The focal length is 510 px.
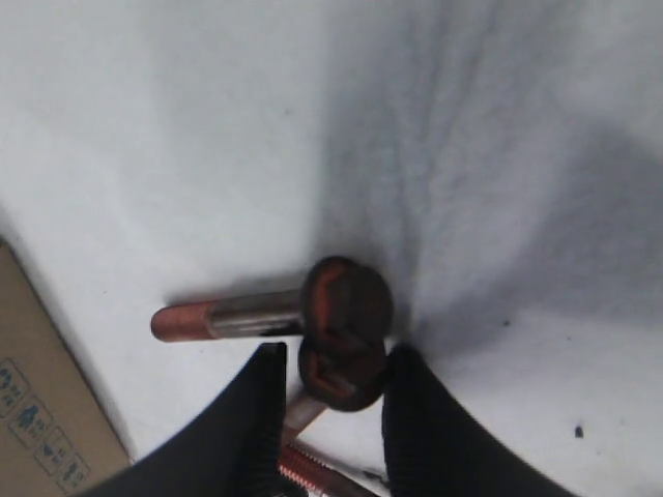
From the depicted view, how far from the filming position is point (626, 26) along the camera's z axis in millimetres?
62

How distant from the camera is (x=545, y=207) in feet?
0.269

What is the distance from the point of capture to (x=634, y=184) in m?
0.074

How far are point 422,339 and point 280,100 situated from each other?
0.202ft

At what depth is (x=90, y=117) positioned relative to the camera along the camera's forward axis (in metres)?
0.113

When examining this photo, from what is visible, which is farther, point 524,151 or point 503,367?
point 503,367

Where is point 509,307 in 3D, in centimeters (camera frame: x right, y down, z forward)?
(3.4, 1.6, 9.8)

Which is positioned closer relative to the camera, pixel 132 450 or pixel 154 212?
pixel 154 212

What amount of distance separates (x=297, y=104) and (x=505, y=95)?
34 mm

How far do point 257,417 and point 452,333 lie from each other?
0.046 metres

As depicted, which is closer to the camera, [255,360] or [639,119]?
[639,119]

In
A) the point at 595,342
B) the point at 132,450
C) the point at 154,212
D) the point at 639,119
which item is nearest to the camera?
the point at 639,119

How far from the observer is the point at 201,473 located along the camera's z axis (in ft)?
0.232

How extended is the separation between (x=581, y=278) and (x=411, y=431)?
3.9 centimetres

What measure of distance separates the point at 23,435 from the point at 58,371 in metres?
0.023

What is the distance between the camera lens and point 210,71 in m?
0.092

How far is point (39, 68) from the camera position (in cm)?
11.0

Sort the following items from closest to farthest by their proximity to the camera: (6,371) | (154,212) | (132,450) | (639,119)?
(639,119) → (154,212) → (6,371) → (132,450)

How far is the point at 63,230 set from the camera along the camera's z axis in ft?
0.494

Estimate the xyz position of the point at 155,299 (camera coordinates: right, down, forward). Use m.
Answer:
(-0.054, 0.022, 0.154)

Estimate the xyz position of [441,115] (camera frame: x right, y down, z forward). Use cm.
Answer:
(1.7, -1.7, 7.9)

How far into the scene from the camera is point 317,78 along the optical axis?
84 millimetres

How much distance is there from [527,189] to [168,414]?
184mm
